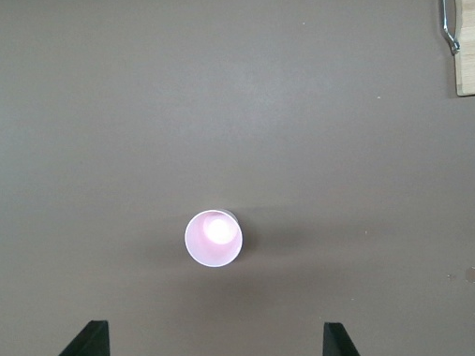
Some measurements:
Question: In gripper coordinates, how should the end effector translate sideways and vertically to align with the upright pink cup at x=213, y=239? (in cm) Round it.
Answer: It's 3cm left and 4cm down.

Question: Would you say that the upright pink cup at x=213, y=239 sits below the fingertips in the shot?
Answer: No.

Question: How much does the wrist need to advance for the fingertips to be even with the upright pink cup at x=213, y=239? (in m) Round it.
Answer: About 0.39m, forward only.

